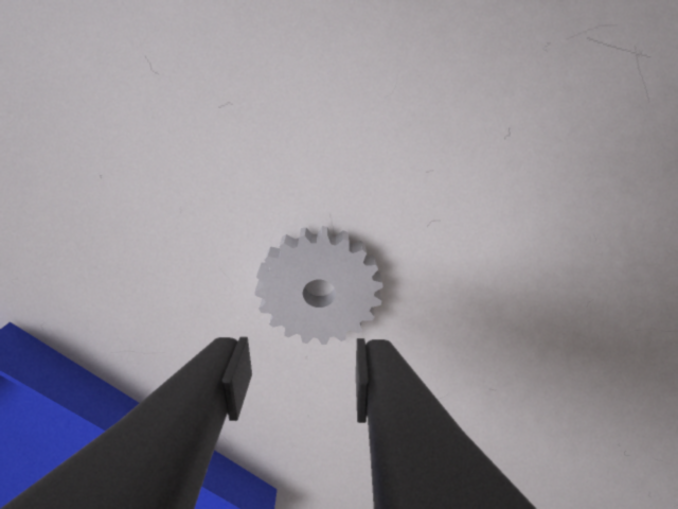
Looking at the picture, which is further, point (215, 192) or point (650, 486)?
point (650, 486)

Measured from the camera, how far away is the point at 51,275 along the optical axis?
15.6 centimetres

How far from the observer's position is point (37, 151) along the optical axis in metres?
0.13

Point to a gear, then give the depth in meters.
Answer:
(319, 265), 0.146 meters

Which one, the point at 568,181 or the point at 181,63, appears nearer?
the point at 181,63

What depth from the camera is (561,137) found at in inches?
5.33

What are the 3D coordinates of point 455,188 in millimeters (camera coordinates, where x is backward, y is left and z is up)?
(-143, -45, 26)

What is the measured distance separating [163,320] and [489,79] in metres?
0.17

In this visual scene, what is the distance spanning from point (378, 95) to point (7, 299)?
178mm

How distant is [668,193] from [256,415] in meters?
0.21

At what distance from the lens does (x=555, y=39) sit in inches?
4.79

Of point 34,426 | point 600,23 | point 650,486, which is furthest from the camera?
point 650,486

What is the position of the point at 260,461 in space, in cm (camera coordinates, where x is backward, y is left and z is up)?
(-21.1, 4.5, -11.8)

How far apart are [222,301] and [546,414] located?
179mm

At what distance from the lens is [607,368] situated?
0.606 feet

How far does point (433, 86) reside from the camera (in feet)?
0.42

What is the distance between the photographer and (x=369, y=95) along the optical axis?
128 millimetres

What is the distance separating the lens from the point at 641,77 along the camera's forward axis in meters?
0.13
